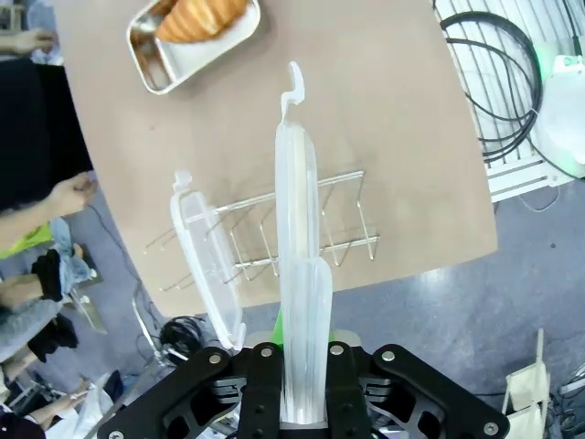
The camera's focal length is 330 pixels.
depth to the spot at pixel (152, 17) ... 37.2cm.
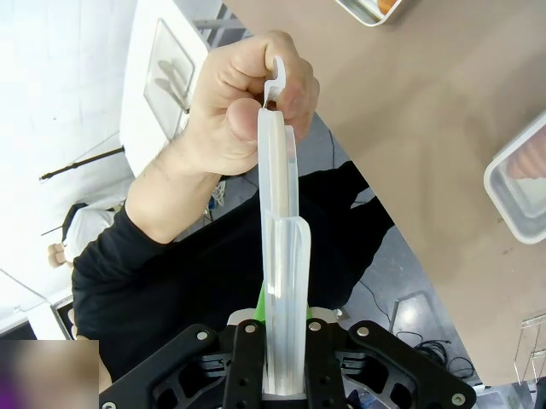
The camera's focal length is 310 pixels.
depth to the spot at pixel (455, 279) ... 49.2cm.
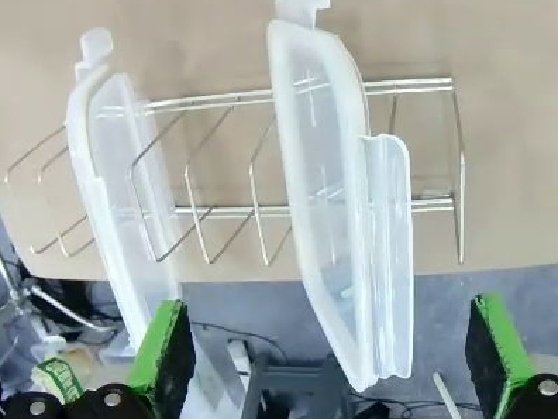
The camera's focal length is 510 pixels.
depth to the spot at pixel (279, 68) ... 29.1cm.
